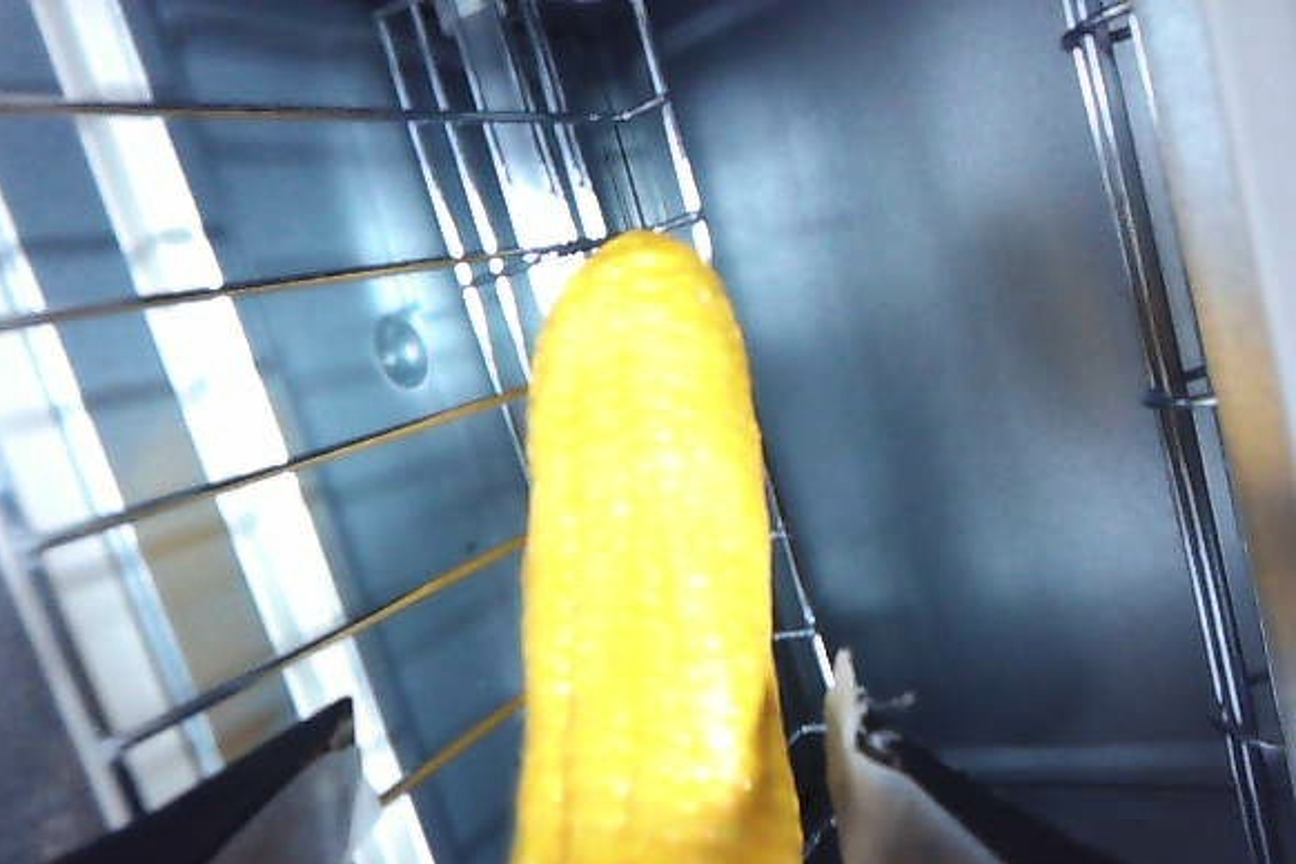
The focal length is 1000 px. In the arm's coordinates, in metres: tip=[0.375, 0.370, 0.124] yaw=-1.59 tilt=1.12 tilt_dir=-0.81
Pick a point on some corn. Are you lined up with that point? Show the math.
Corn: at (653, 669)
Where the gripper would land if lowered vertically: (585, 726)
Error right in the picture: about 0.006 m
Error up in the picture: about 0.008 m
Picture right, in the arm's axes = (cos(yaw), sin(yaw)) = (cos(-1.59), sin(-1.59)) = (-0.019, -1.000)
Picture up, in the arm's axes = (-sin(yaw), cos(yaw)) = (1.000, -0.019)
Move = error right * picture right + error up * picture up = 0.006 * (-0.019, -1.000) + 0.008 * (1.000, -0.019) = (0.008, -0.006) m
Target = tip + move = (0.375, 0.370) + (0.008, -0.006) = (0.383, 0.364) m
Distance to move = sqrt(0.008^2 + (-0.006)^2) = 0.010 m
Lined up (within 0.02 m)? 0.010 < 0.02, so yes
